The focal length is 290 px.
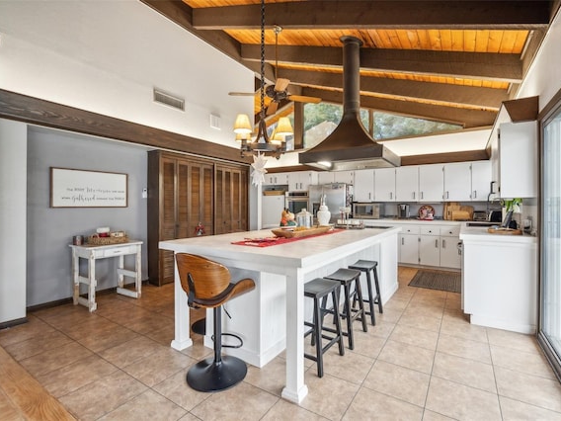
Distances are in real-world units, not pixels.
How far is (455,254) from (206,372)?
4985 mm

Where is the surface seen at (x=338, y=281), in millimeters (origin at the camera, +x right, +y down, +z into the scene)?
(505, 611, 2529)

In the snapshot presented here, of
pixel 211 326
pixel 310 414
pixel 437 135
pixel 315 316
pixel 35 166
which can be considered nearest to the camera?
pixel 310 414

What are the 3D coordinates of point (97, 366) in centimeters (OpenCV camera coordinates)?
(-143, 122, 237)

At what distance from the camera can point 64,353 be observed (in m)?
2.59

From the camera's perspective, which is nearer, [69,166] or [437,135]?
[69,166]

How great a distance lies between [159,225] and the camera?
4726mm

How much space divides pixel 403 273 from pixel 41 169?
5749mm

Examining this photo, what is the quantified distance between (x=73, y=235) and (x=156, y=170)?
1.45m

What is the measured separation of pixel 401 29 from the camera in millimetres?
3198

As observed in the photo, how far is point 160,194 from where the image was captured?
15.5ft

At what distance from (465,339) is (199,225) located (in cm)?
427

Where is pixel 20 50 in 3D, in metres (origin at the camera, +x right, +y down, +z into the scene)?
(-2.83, -1.74, 3.33)

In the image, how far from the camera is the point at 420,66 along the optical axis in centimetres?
397

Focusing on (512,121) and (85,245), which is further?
(85,245)

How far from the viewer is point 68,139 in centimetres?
398

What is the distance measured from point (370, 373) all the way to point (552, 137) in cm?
253

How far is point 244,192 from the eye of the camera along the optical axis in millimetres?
6579

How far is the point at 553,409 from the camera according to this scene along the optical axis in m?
1.75

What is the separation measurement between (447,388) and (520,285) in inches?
62.2

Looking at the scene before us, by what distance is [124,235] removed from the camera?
4253 mm

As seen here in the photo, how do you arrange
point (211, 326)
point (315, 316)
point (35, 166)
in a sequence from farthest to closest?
point (35, 166), point (211, 326), point (315, 316)

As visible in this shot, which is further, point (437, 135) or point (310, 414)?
point (437, 135)
